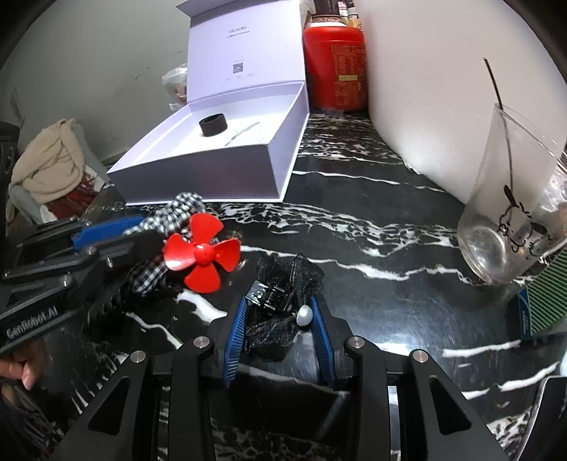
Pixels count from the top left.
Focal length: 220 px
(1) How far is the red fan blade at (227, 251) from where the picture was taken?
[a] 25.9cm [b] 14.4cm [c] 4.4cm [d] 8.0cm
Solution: [b] 14.4cm
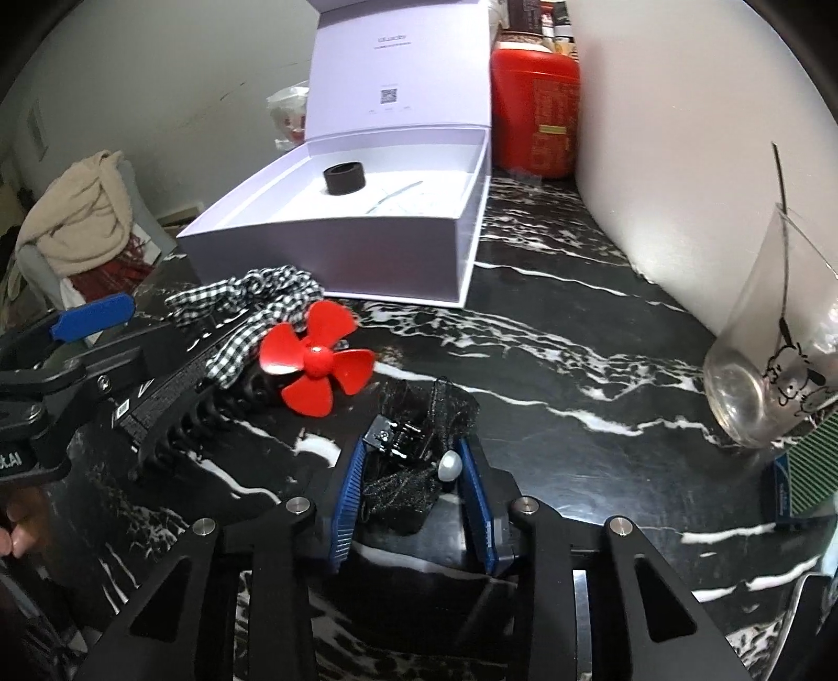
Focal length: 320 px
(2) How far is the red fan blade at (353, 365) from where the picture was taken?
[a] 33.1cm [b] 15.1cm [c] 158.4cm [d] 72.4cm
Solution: [b] 15.1cm
